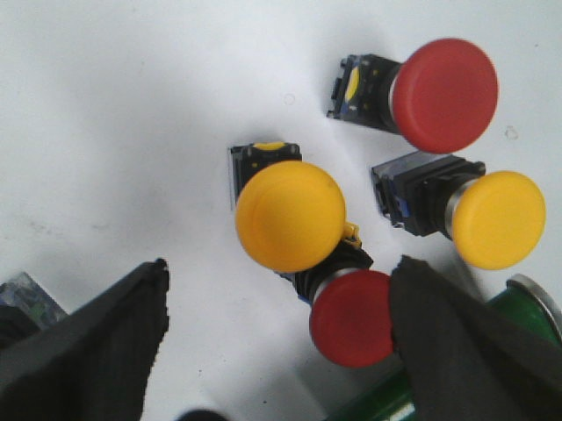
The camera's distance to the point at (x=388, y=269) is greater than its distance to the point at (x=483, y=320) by 16.2 centimetres.
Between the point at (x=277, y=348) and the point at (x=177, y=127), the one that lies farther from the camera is the point at (x=277, y=348).
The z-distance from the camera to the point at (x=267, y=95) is 20.8 centimetres.
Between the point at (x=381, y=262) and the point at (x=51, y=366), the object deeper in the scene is the point at (x=381, y=262).
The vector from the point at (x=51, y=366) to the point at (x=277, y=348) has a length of 18.5 centimetres.
